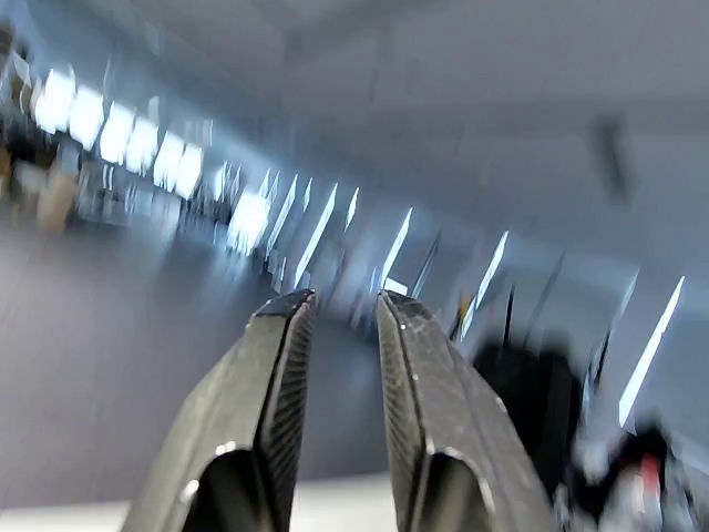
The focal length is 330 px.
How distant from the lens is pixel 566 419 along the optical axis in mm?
849

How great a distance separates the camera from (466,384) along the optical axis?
61 millimetres

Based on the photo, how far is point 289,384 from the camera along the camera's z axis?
0.07m

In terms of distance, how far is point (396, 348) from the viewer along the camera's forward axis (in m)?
0.07

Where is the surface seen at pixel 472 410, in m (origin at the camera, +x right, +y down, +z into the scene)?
(0.020, 0.022, 0.058)

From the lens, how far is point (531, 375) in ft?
2.84

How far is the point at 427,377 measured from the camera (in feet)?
0.20

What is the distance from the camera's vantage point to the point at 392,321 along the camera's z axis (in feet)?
0.24

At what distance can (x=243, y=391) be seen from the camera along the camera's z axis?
5.9cm

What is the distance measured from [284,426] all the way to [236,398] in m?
0.01

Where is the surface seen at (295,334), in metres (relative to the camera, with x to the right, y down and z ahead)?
(-0.013, 0.010, 0.069)

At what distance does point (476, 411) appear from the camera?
0.191 ft

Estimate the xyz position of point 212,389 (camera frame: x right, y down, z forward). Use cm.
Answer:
(-2.6, 1.9, 6.0)
